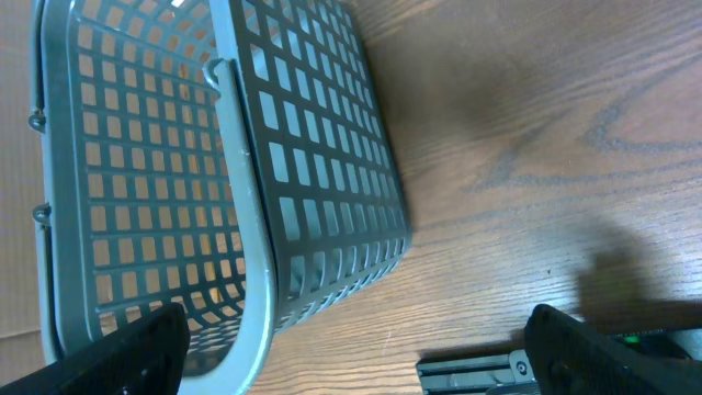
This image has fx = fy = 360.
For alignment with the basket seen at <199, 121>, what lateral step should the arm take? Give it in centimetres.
Left: 19.0 cm

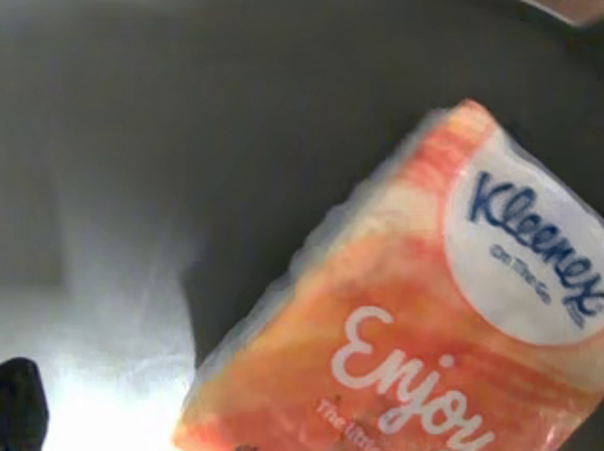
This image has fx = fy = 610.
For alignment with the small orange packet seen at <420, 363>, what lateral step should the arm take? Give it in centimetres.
Right: 1.5 cm

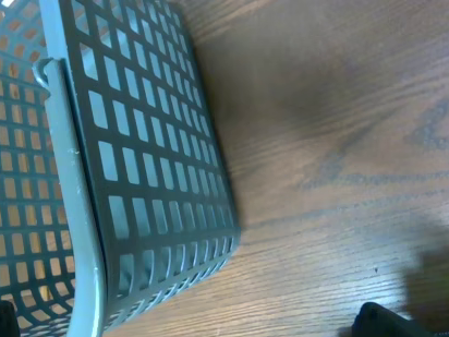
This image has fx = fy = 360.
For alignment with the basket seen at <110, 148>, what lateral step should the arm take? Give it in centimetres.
Left: 4.0 cm

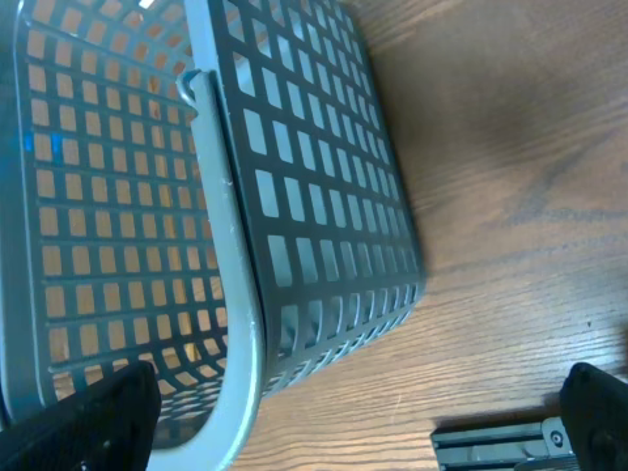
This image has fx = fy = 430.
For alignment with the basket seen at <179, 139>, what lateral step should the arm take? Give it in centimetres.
Left: 18.8 cm

